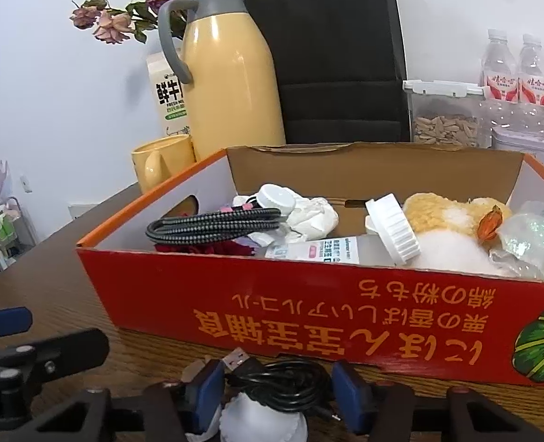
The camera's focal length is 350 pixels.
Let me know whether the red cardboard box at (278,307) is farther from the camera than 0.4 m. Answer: Nope.
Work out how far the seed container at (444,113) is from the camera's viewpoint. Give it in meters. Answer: Approx. 0.435 m.
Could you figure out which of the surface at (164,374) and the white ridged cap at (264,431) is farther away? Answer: The surface at (164,374).
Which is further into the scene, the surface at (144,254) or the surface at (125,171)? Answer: The surface at (125,171).
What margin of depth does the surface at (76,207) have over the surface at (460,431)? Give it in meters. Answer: Approx. 1.157 m.
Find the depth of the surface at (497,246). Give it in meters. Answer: Approx. 0.169 m.
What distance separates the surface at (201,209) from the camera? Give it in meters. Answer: Approx. 0.349 m.
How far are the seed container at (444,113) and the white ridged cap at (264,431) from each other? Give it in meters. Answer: Approx. 0.463 m.
